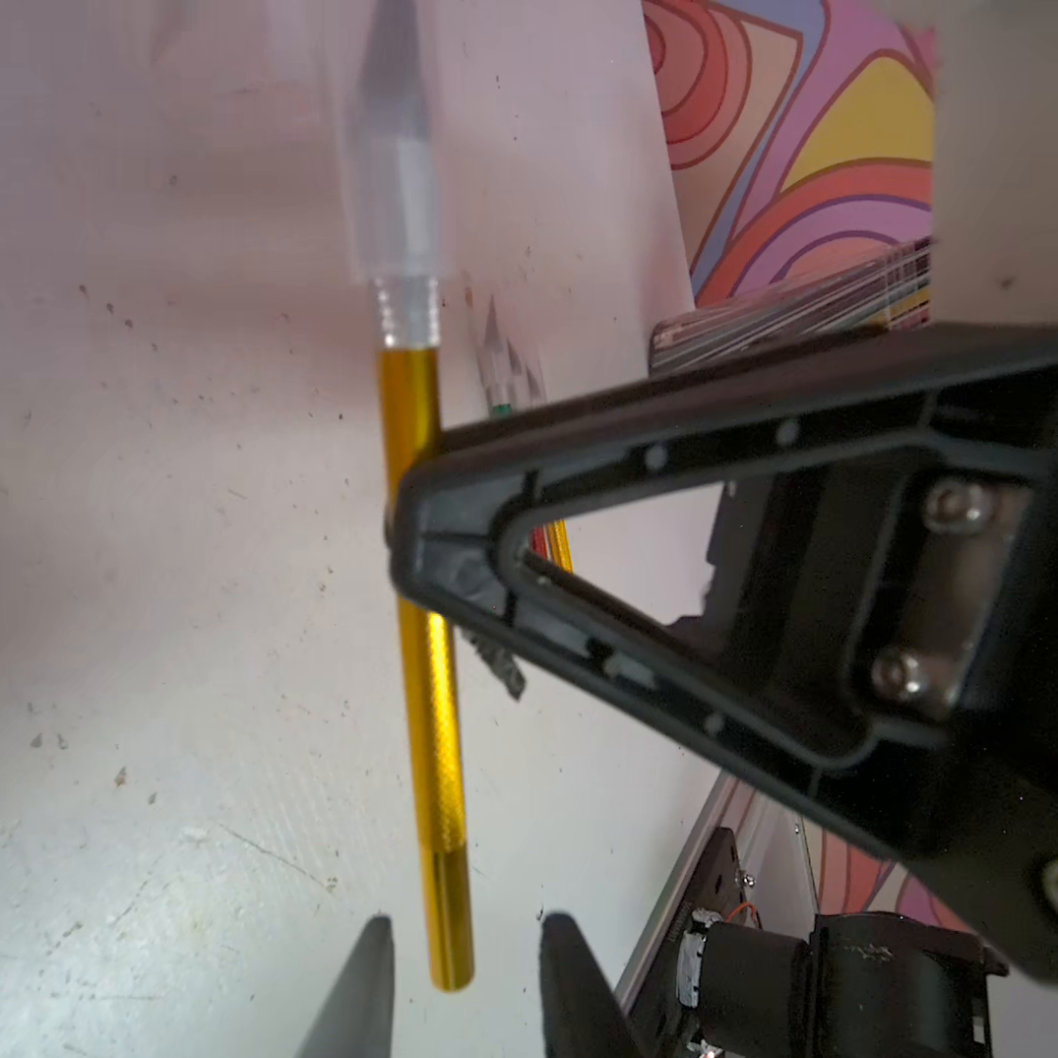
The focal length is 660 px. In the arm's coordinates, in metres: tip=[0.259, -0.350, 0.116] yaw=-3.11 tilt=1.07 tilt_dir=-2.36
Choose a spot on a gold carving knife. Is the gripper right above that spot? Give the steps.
Gold carving knife: at (429, 717)
Spot straight below the gripper: (125, 859)
Error right in the picture ≈ -0.005 m (measured in the arm's xy plane; from this camera angle, the point appears right of the landing spot)
Error up in the picture ≈ 0.031 m
Picture right, in the arm's axes = (cos(yaw), sin(yaw)) = (cos(-3.11), sin(-3.11)) = (-1.000, -0.032)
Picture up, in the arm's axes = (-sin(yaw), cos(yaw)) = (0.032, -1.000)
Move = error right * picture right + error up * picture up = -0.005 * (-1.000, -0.032) + 0.031 * (0.032, -1.000) = (0.006, -0.031) m
Goal = tip + move = (0.259, -0.350) + (0.006, -0.031) = (0.265, -0.381) m
Distance to move = sqrt(0.006^2 + (-0.031)^2) = 0.032 m
Lined up (within 0.02 m)? 0.032 >= 0.02, so no
